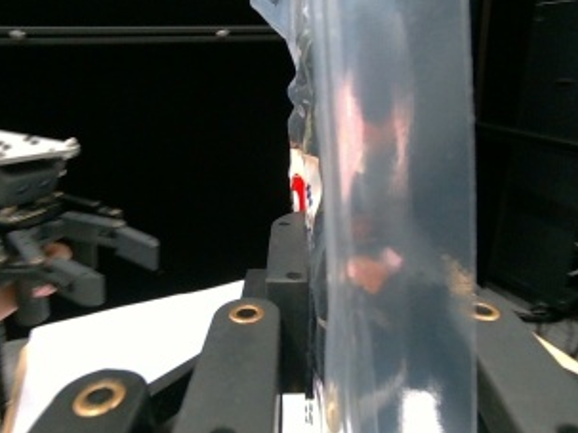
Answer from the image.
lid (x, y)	no lid visible
camera range to the bag @ (395,180)	2.1in
